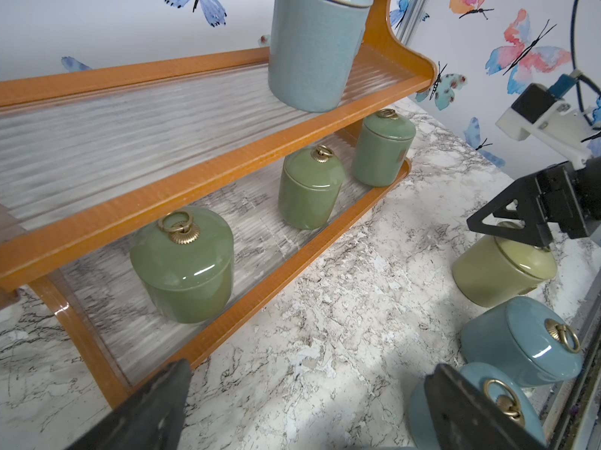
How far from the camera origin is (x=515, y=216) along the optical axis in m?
0.28

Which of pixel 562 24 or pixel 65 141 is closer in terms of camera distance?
pixel 65 141

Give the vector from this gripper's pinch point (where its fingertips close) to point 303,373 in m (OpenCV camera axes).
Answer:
(0.001, 0.085, 0.151)

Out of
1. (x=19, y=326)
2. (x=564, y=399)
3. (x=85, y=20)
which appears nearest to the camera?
(x=19, y=326)

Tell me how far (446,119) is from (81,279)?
2.888 feet

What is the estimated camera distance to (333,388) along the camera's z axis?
0.24 meters

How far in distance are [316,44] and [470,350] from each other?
0.34m

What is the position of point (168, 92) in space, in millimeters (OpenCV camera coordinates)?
(-109, -104, 215)

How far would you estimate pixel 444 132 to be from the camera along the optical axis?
63.4 centimetres

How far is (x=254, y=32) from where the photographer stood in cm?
52.5

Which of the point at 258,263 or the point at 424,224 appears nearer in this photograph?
the point at 258,263

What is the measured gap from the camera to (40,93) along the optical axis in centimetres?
17.3

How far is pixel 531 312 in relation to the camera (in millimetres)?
248

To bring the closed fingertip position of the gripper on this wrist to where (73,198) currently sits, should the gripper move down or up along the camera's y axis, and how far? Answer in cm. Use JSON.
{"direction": "up", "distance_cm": 6.5}

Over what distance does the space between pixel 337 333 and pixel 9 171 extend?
279 millimetres

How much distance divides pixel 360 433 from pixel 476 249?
0.25 meters

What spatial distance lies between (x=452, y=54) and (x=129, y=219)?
0.86 meters

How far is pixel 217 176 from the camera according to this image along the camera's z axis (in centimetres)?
16.1

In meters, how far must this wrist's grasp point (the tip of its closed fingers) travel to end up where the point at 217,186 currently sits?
0.12

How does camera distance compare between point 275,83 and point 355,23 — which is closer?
point 355,23

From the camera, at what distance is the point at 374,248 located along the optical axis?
35.9cm

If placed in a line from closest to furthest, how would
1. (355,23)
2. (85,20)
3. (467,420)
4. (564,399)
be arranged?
(467,420) < (355,23) < (564,399) < (85,20)

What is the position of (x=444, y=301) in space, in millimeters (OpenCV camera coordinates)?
(192, 96, 331)

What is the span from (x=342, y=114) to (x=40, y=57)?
466 millimetres

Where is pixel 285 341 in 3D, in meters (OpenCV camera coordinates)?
(-0.015, 0.113, 0.260)

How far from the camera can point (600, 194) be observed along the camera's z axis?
21.9 cm

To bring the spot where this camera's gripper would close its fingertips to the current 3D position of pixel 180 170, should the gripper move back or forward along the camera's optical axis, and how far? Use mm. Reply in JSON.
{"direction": "forward", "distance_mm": 71}
